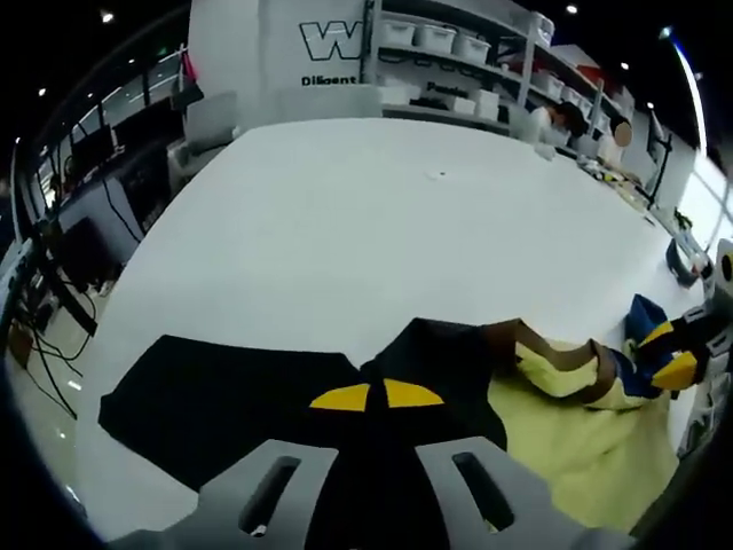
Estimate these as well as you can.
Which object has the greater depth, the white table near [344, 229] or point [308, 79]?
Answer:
point [308, 79]
